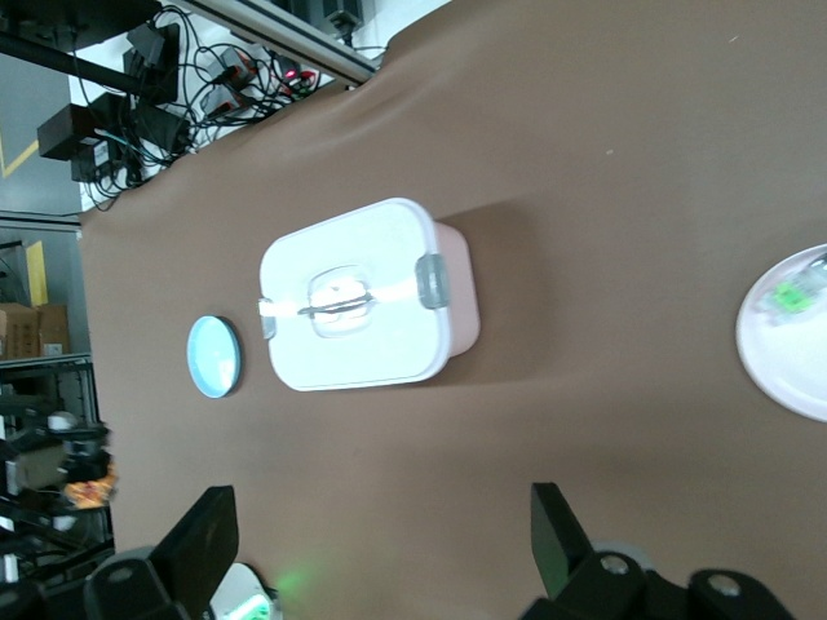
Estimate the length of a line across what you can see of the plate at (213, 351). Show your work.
True span ≈ 18.3 cm
Edge pixels: (214, 317), (214, 397)
Span in the image = 397 - 317 = 80 px
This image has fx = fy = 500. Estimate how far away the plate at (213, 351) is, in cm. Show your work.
Depth = focal length × true span / span in the image = 500 × 18.3 / 80 = 114.4 cm
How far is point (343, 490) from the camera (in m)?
0.930
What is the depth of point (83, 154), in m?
1.372
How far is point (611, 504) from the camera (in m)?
0.651
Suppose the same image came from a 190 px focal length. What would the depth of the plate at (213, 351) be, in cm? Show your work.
Depth = focal length × true span / span in the image = 190 × 18.3 / 80 = 43.5 cm
